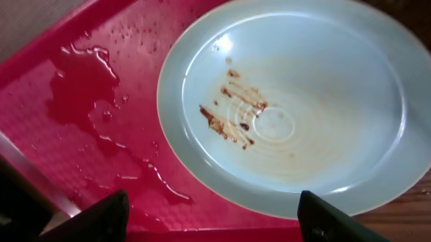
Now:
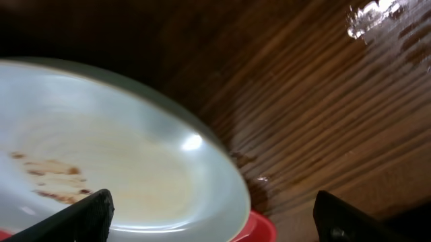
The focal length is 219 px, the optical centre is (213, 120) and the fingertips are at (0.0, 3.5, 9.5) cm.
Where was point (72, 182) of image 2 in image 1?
[246, 114]
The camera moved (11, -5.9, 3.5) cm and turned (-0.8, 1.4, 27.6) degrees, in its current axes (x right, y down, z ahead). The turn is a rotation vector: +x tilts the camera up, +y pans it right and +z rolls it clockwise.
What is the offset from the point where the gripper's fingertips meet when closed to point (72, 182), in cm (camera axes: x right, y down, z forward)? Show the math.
Same point in image 1: (246, 114)
Lens distortion: small
Corrected for the turn = (246, 114) rotated by (0.8, -1.4, -27.6) degrees = (234, 98)
Parallax in x = 234 - 72 = 162 px
Pixels from centre = 234 - 213 = 21 px
Depth = (focal length * move right - pixels from centre * move ahead) / parallax = (219 * 11 - 21 * 3.5) / 162 = (2409 - 73.5) / 162 = 2335.5 / 162 = 14.4 cm
Right of the camera = (x - centre x) * depth / focal length = (72 - 213) * 14.4 / 219 = -9.3 cm
Down from the camera = (y - centre y) * depth / focal length = (182 - 120) * 14.4 / 219 = 4.1 cm
Offset = (right, down, depth) - fingertips = (-9.3, 4.1, 14.4) - (0.0, 3.5, 9.5) = (-9.3, 0.6, 4.9) cm
Between the fingers? no
